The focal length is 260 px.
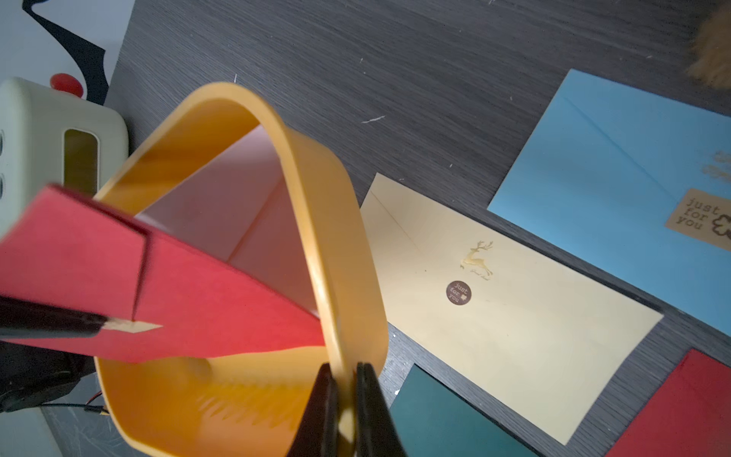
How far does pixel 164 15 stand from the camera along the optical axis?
14.47 inches

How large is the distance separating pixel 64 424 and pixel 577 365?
0.811 m

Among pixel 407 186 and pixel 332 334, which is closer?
pixel 332 334

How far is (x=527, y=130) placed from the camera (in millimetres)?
196

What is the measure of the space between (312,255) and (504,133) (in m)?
0.196

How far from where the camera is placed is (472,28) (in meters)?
0.210

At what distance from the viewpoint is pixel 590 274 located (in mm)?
183

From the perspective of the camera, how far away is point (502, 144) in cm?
20.3

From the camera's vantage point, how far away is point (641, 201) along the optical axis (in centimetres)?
17.1

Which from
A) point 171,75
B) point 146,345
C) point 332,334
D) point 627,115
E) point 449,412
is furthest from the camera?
point 171,75

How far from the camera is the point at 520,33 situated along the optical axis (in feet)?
0.647

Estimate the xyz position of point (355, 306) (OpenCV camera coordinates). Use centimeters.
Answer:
(0.0, 2.6, 9.2)

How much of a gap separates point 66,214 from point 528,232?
24.7 centimetres

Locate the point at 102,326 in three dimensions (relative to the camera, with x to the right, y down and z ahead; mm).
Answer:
(-116, 41, 118)

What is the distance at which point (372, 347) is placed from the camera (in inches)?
3.92

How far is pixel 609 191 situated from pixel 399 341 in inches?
7.52
